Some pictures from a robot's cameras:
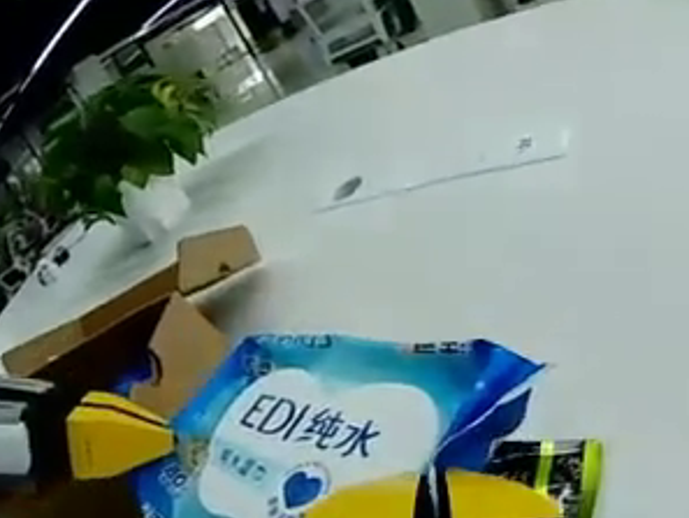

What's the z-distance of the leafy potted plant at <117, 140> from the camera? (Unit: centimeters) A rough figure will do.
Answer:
roughly 72 cm
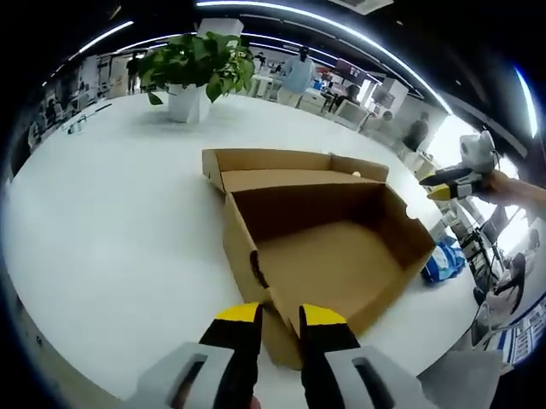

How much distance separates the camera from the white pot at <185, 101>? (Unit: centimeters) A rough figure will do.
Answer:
roughly 36 cm
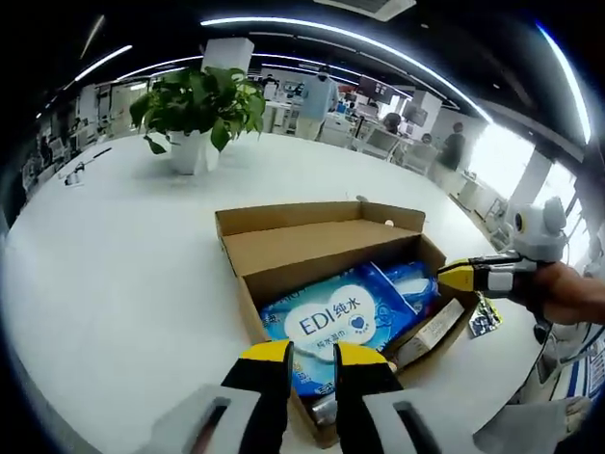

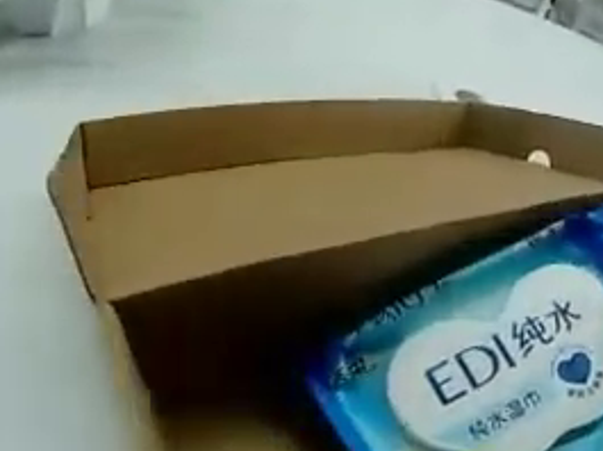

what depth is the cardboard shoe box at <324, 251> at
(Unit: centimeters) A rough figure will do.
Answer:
roughly 17 cm
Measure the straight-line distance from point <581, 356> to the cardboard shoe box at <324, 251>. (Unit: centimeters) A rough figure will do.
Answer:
roughly 12 cm
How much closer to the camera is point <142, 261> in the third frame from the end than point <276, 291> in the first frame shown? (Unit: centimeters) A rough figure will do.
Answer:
30 cm
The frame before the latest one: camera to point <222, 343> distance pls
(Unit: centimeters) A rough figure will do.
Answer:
roughly 19 cm
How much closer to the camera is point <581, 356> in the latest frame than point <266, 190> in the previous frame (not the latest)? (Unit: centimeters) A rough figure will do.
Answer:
31 cm
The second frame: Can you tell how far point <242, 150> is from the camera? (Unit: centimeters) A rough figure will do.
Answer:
roughly 28 cm
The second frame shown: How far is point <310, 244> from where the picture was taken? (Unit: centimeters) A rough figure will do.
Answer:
roughly 24 cm
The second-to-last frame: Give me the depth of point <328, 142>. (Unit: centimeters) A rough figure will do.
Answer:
roughly 282 cm
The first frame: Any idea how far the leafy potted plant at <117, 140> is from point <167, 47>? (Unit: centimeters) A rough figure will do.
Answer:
roughly 592 cm
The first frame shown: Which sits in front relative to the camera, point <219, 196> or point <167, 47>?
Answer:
point <219, 196>
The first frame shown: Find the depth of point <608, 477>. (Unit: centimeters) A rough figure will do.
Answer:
roughly 18 cm
